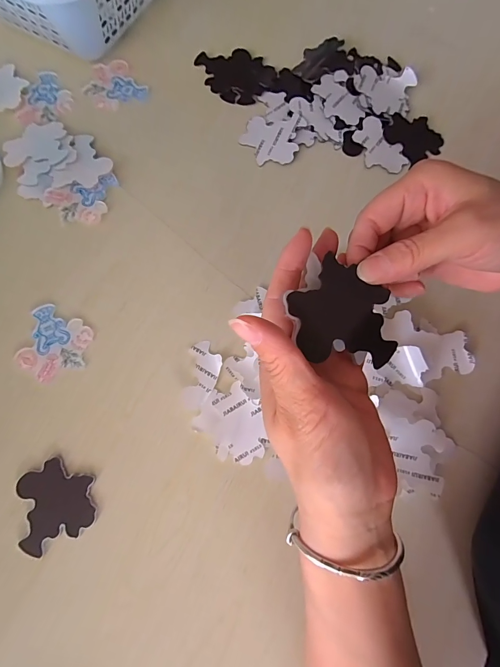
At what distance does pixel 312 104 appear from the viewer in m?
0.348

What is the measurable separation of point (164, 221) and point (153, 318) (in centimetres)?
9.8

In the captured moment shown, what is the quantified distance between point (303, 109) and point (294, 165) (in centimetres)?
6.6

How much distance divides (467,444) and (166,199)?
35.2 cm

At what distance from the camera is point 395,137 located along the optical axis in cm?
34.0

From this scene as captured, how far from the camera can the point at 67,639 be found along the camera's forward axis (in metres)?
0.245

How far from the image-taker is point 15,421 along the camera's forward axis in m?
0.283

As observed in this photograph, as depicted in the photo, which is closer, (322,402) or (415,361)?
(322,402)

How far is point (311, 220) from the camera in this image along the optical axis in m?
0.329

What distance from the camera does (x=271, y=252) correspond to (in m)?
0.315

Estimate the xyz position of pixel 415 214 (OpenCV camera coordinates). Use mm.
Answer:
(93, -66, 186)

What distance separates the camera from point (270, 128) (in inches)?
13.63

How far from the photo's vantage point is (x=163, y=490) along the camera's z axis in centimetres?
26.4

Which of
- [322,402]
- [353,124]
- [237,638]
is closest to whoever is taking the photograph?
[322,402]

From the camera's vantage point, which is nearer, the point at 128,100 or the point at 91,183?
the point at 91,183

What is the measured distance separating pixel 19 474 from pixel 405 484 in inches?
12.23

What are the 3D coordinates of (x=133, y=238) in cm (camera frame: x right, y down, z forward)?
(-11.2, -9.1, 32.0)

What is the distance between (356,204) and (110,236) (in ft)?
0.795

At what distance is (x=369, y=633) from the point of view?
0.160m

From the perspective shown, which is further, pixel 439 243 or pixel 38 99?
pixel 38 99

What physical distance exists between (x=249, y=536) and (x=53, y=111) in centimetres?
45.5

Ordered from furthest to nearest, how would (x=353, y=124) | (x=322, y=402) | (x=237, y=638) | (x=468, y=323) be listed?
(x=353, y=124) → (x=468, y=323) → (x=237, y=638) → (x=322, y=402)

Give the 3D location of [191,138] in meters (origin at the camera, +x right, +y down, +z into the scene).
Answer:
(-0.061, -0.203, 0.348)
